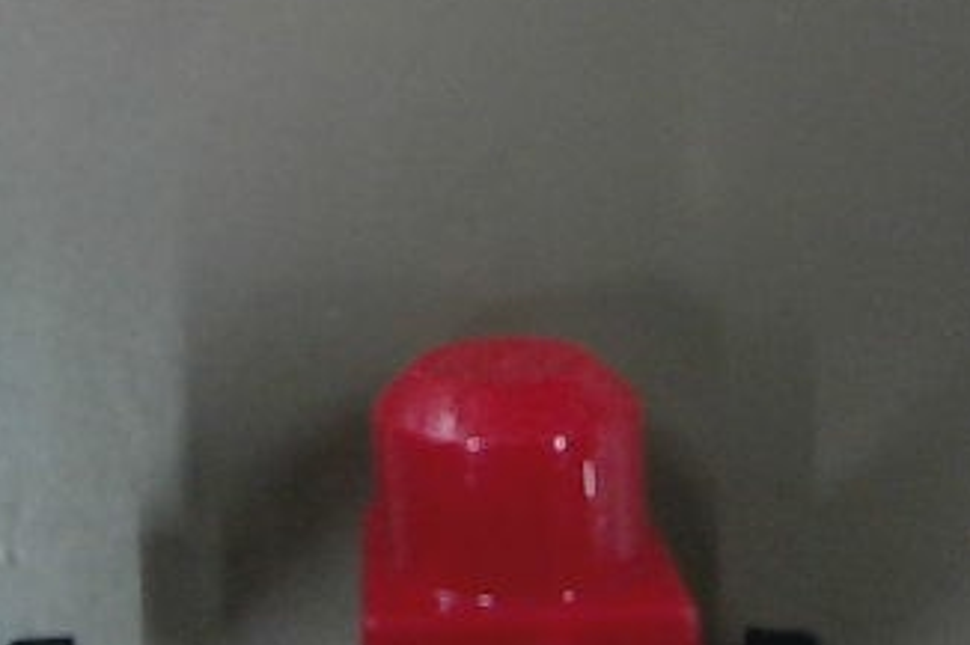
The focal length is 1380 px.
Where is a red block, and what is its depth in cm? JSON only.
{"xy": [531, 637], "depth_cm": 12.7}
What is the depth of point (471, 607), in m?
0.13
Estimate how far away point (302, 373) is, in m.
0.16
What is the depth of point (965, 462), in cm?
15.5
